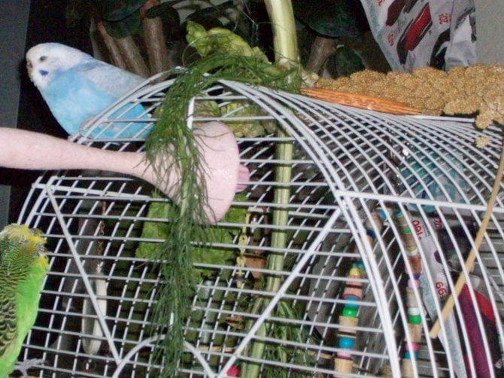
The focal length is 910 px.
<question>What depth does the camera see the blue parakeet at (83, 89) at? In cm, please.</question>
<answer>The depth of the blue parakeet at (83, 89) is 72.5 cm.</answer>
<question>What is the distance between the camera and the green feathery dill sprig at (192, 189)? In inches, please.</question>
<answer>The green feathery dill sprig at (192, 189) sits 21.7 in from the camera.</answer>
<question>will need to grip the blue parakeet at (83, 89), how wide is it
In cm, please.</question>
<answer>The true width of the blue parakeet at (83, 89) is 6.0 cm.</answer>
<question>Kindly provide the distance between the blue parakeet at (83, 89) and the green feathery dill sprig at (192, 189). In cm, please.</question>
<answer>Measured point to point, the blue parakeet at (83, 89) and the green feathery dill sprig at (192, 189) are 21.4 cm apart.</answer>
